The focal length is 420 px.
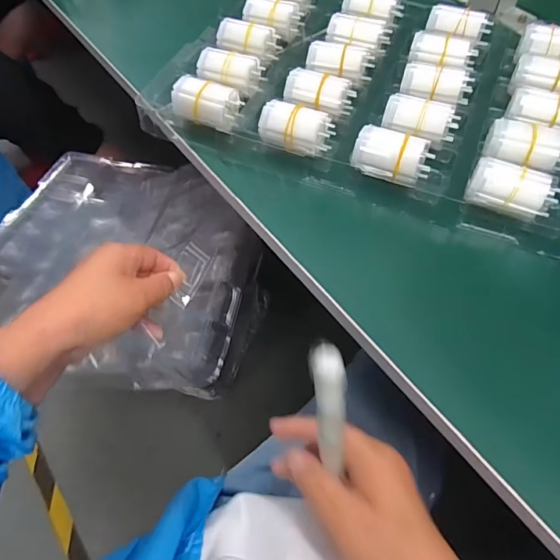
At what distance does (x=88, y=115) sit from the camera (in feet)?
3.52

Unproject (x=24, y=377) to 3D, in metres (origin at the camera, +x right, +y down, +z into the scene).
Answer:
(-0.173, 0.066, 0.286)

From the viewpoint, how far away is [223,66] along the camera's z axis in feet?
1.36

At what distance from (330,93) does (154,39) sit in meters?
0.43

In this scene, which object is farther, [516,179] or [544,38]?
[544,38]

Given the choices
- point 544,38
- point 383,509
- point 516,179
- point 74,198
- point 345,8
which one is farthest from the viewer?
point 74,198

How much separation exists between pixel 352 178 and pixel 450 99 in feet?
0.41

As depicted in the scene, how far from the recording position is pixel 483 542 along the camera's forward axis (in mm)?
437

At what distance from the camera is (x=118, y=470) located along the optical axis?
2.922ft

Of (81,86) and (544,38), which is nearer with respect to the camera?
(544,38)

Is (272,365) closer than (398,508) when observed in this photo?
No

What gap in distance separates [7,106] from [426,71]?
3.080ft

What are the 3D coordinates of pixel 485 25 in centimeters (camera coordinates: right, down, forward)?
(22.2, -27.5, 45.6)

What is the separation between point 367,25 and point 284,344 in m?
0.73

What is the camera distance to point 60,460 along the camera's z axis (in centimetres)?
94.4

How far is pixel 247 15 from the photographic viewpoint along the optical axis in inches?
18.72

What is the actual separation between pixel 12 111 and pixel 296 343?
840mm

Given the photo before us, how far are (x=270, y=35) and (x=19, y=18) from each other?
3.164 ft

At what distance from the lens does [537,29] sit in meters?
0.43

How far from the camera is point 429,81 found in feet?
1.31

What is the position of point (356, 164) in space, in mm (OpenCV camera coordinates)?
(67, -100, 367)

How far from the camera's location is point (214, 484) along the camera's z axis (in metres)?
0.42

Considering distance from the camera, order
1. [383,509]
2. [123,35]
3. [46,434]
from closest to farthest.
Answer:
[383,509] < [123,35] < [46,434]
